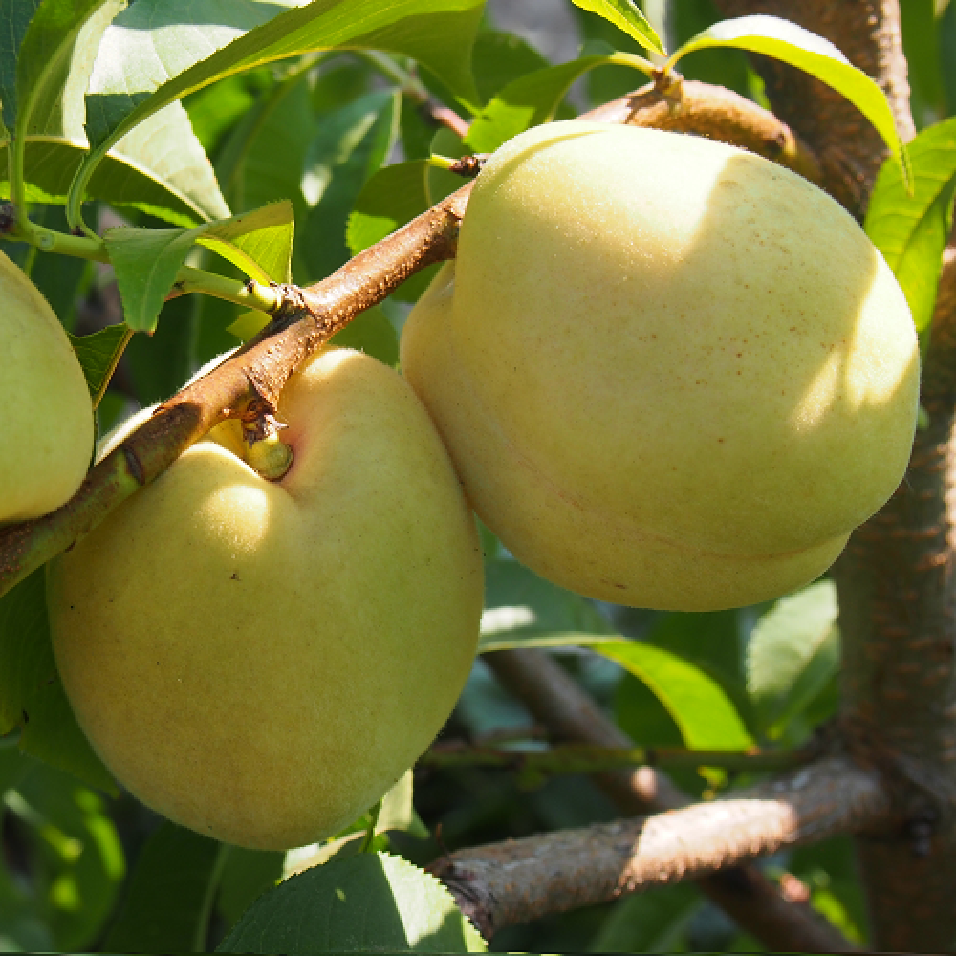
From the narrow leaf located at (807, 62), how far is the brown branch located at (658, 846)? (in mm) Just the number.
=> 144
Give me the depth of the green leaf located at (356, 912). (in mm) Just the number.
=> 257
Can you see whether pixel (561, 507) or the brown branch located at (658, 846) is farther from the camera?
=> brown branch located at (658, 846)
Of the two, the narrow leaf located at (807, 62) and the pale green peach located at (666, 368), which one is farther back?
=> narrow leaf
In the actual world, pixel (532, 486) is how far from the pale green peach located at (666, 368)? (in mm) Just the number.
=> 31
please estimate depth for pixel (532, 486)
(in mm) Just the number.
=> 254
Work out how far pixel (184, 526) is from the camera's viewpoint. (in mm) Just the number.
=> 238
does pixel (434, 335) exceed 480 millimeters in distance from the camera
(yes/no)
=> No
